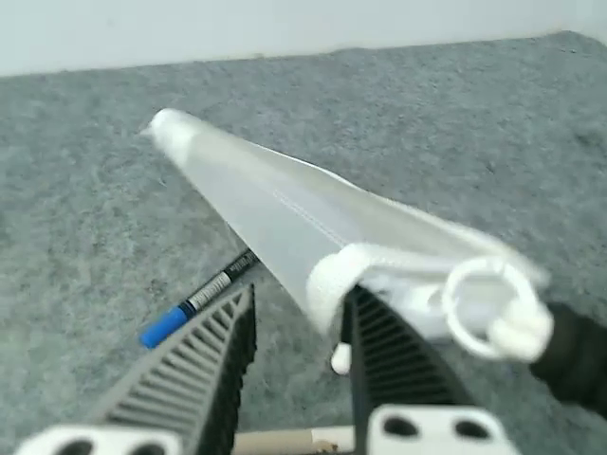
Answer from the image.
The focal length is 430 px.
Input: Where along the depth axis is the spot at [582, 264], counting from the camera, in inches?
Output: Maybe 11.8 in.
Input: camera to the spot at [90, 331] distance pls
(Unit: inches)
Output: It's 9.6 in away.
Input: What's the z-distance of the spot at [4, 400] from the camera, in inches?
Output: About 8.6 in from the camera.
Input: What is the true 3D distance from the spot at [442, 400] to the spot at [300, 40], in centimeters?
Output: My estimate is 48.0 cm.
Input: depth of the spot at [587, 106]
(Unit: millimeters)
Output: About 432 mm from the camera.
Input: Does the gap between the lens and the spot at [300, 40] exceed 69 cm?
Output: No
